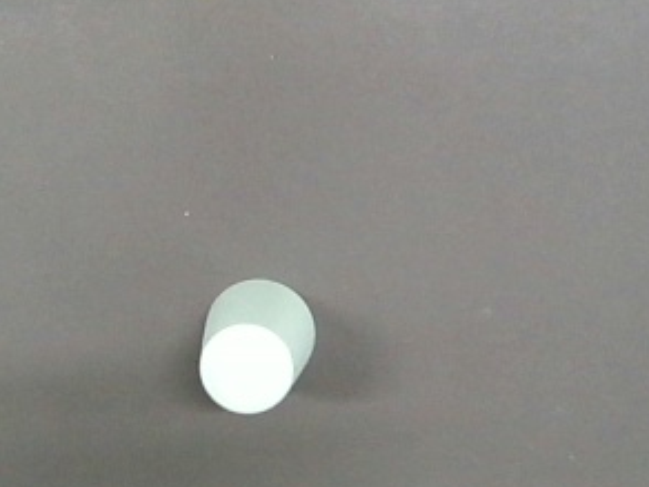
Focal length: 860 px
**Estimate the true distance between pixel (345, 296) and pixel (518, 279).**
119 millimeters

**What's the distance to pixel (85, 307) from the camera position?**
602 millimeters

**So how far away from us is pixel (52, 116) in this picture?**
580 millimeters

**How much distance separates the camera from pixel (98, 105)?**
579 millimeters

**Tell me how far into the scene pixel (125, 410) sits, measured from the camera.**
614 millimeters

